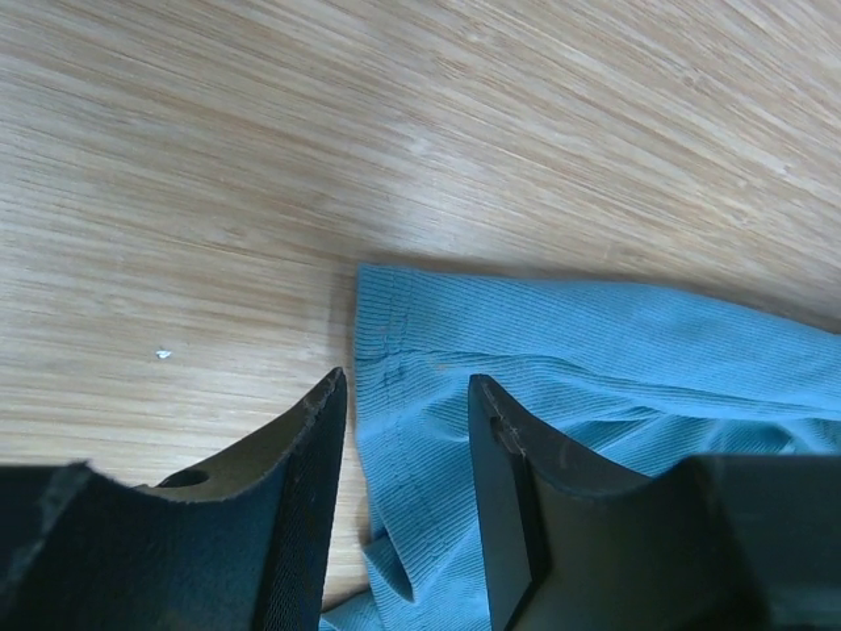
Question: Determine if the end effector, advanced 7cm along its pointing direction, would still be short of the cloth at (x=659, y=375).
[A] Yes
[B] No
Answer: [B] No

